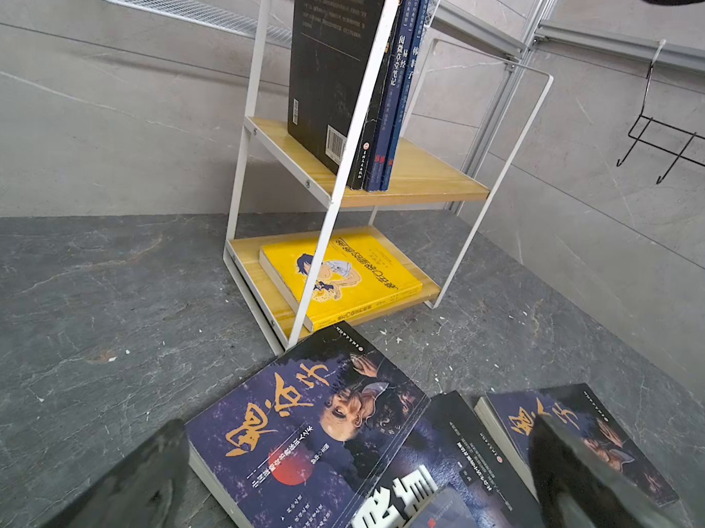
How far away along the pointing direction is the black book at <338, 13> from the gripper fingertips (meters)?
0.285 m.
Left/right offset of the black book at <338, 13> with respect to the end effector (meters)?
Left: 0.018 m.
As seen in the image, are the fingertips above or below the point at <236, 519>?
Above.
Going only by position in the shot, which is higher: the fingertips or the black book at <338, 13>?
The black book at <338, 13>.
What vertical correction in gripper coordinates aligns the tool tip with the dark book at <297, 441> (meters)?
Down: 0.199 m.
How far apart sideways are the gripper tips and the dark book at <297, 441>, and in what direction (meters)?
Left: 0.057 m.
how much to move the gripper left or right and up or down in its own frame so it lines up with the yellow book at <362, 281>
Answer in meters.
Right: 0.004 m and down: 0.175 m.
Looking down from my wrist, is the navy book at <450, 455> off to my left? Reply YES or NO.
NO.
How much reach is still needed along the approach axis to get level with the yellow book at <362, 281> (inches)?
14.2 in.
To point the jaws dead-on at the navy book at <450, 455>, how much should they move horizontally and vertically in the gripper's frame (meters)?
Right: 0.095 m and down: 0.256 m.
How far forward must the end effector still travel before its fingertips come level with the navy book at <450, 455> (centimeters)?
16.6 cm.
